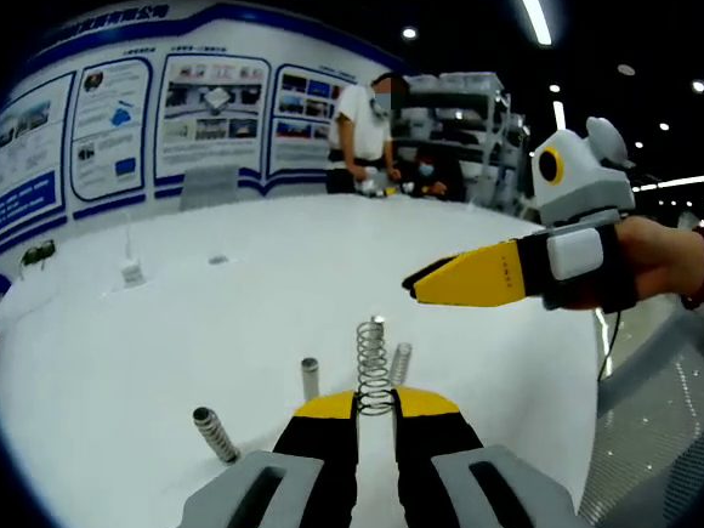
Which is further into the scene, the spot at (427,347) or the spot at (305,312)? Answer: the spot at (305,312)
The spot at (208,341) or the bare metal pin at (310,376), farther from camera? Answer: the spot at (208,341)
How far away does the spot at (361,177) sit from the point where this was shot? Measure in inches. Answer: 57.6 inches
What distance separates the spot at (226,223) from the camera? Measure in inches. Answer: 26.9 inches
Which is at a greater distance from the camera, the spot at (380,72) or the spot at (563,191)? Answer: the spot at (380,72)
Tell me the distance between the bare metal pin at (310,376) and the spot at (563,191). Measure in inches. Answer: 8.6 inches
Calculate the distance from the spot at (427,347) to the spot at (226,223). Measure in inches. Answer: 25.5 inches
